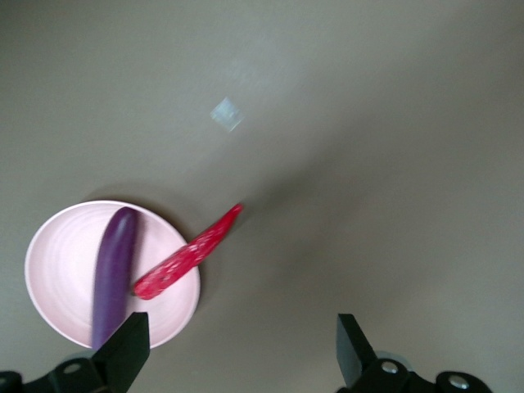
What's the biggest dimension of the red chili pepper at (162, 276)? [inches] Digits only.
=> 5.6
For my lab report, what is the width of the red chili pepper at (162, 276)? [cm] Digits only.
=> 2.5
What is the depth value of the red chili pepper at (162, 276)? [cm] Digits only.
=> 36.0
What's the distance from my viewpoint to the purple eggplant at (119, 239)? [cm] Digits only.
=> 34.6
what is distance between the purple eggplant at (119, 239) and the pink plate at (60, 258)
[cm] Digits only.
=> 9.9
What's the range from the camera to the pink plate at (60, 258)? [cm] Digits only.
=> 38.2
